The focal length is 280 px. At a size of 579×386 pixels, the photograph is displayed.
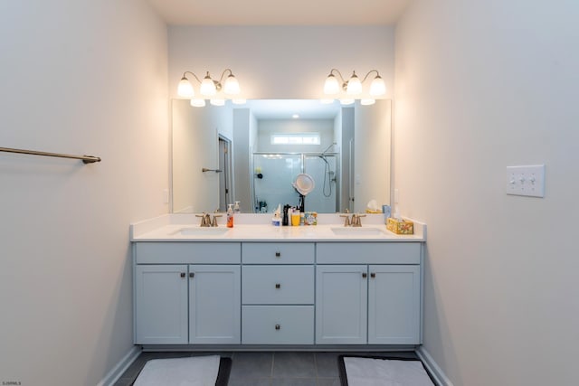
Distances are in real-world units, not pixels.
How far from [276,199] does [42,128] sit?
63.9 inches

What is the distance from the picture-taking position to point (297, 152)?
2.43 meters

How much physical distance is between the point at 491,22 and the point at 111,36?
1979 mm

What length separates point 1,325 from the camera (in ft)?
3.34

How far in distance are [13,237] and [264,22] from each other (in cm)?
217

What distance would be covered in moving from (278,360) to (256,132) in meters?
1.77

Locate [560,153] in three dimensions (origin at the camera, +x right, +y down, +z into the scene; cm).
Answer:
(89, -13, 91)

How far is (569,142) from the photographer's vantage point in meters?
0.88

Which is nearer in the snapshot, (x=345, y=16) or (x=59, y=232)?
(x=59, y=232)

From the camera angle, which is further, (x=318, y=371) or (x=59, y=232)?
(x=318, y=371)

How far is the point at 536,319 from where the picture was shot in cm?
100

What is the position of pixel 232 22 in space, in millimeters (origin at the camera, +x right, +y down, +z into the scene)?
(-467, -1411, 2271)

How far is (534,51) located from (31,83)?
1.95 metres

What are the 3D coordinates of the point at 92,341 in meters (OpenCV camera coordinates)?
(-1.05, 0.80, 1.48)

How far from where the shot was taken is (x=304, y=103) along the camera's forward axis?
2369 mm

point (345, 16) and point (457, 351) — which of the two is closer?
point (457, 351)

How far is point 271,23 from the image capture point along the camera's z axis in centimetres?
230

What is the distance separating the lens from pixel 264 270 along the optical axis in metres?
1.87

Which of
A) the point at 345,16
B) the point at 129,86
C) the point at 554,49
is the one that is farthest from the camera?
the point at 345,16

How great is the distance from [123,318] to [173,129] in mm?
1488

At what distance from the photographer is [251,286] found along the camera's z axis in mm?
1866

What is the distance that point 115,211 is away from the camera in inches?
65.6

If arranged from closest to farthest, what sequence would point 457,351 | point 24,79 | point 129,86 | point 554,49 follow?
point 554,49 < point 24,79 < point 457,351 < point 129,86
